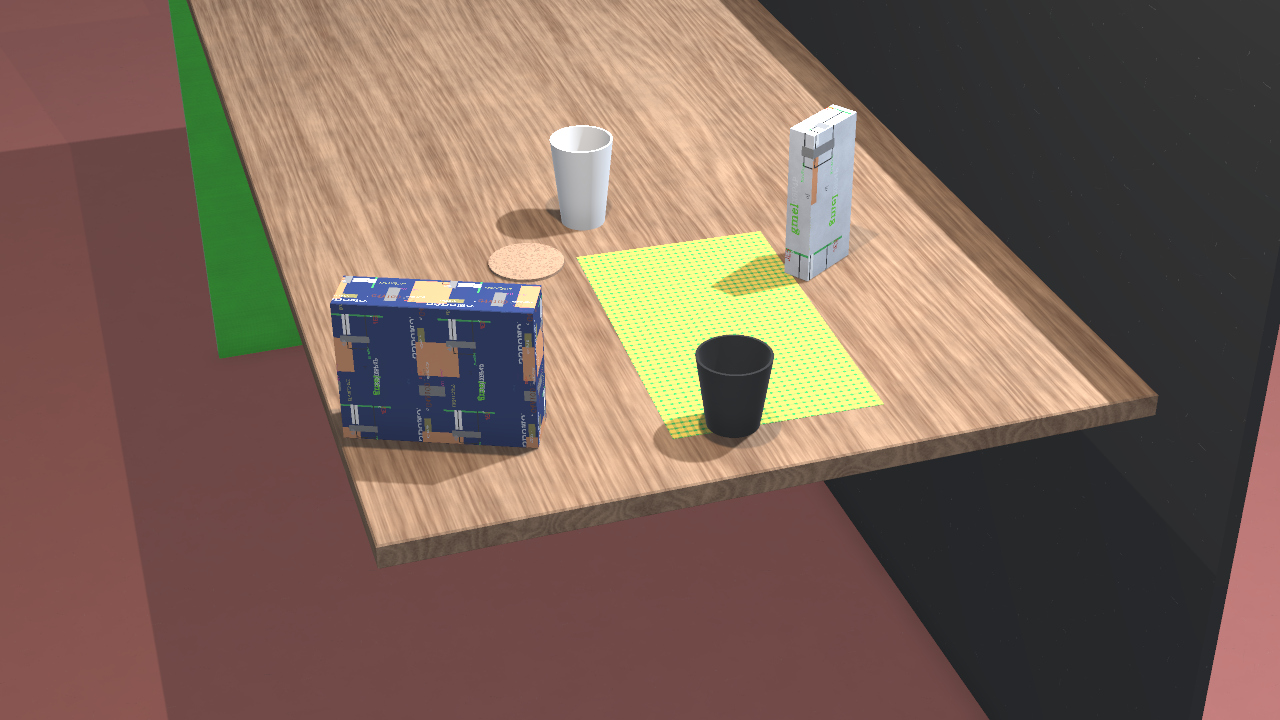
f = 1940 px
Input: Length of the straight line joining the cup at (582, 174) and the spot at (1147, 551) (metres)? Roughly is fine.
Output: 0.9 metres
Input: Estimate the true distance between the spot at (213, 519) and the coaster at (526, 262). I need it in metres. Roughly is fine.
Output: 1.3 metres
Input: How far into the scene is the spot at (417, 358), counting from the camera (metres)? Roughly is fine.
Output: 2.0 metres
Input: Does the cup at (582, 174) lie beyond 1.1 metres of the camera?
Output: Yes
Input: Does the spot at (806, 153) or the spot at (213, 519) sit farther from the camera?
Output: The spot at (213, 519)
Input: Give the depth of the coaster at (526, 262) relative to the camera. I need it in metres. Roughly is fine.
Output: 2.4 metres
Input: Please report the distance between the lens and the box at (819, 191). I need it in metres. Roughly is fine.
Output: 2.3 metres
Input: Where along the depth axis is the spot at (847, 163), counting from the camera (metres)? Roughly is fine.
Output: 2.3 metres
